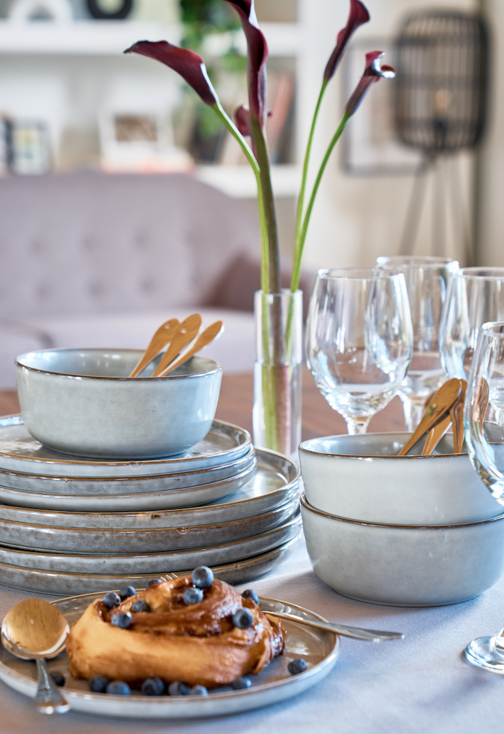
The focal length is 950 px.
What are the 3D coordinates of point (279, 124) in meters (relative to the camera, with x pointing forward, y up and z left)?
(4.32, 1.10, -0.13)

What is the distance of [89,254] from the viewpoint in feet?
11.0

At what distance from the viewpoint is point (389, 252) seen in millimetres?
4788

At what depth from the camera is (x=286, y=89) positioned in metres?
4.27

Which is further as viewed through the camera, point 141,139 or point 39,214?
point 141,139

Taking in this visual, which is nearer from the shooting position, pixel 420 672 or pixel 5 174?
pixel 420 672

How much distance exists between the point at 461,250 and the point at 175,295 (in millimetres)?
1948

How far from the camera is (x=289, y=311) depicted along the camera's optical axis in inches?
38.0

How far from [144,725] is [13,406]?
90 cm

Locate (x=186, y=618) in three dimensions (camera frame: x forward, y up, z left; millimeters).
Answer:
(513, -136, 35)

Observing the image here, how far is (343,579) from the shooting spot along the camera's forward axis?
0.66 metres

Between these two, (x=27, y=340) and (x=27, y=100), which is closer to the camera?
(x=27, y=340)

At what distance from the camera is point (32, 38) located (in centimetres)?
379

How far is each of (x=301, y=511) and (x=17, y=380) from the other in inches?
9.8

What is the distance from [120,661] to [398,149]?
446 centimetres

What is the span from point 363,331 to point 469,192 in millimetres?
4216

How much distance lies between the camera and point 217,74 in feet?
13.5

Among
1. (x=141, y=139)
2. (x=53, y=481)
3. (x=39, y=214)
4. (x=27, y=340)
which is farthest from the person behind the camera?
(x=141, y=139)

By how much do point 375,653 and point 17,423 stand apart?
43 centimetres

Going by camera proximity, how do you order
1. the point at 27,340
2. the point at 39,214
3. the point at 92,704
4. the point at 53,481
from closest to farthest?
the point at 92,704
the point at 53,481
the point at 27,340
the point at 39,214

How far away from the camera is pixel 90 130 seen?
4.28m

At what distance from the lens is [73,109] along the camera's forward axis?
422 centimetres

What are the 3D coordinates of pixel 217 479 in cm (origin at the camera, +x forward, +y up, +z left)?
(72, -8, 3)
